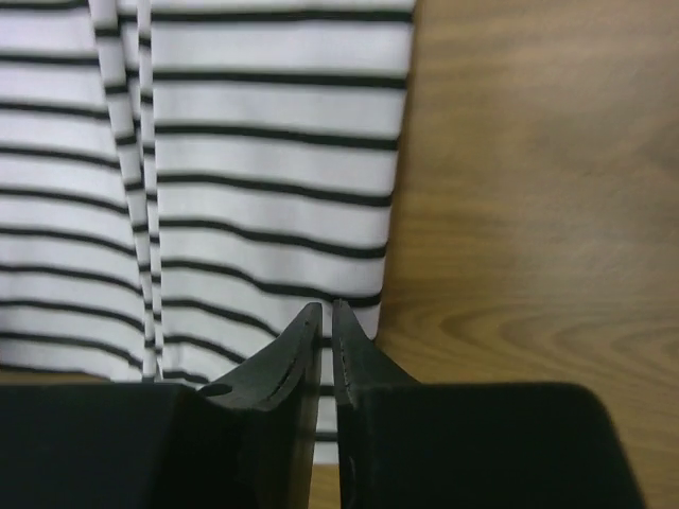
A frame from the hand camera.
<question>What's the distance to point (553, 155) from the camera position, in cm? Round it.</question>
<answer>14 cm.</answer>
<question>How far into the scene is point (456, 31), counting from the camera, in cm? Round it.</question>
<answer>It's about 13 cm away.</answer>
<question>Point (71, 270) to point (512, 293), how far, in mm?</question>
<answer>Estimated: 197 mm.</answer>
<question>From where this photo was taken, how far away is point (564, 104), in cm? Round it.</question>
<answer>Its depth is about 13 cm.</answer>
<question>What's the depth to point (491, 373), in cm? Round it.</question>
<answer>17 cm from the camera.</answer>
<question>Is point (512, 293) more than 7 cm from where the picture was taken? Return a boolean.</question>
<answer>True</answer>
